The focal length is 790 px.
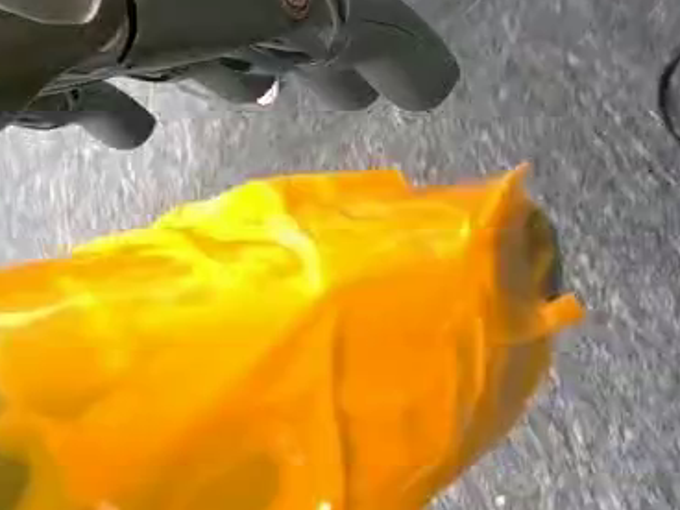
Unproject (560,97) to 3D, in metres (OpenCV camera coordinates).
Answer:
(0.133, -0.097, 0.510)

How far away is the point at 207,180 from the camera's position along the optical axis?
71.5 centimetres

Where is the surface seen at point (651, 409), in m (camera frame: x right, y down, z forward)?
(0.164, 0.083, 0.439)

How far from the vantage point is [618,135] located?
47.9cm

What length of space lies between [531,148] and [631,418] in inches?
6.90

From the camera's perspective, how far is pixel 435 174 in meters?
0.562

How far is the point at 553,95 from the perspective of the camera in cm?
51.2

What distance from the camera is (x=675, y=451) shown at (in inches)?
16.78

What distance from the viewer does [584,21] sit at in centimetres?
50.7

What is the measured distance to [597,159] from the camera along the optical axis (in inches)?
19.13

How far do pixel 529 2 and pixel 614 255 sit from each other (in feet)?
0.591

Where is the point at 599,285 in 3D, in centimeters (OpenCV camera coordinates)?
(14.6, 1.8, 47.1)

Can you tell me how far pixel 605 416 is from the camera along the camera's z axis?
1.490 feet

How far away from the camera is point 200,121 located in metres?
0.745
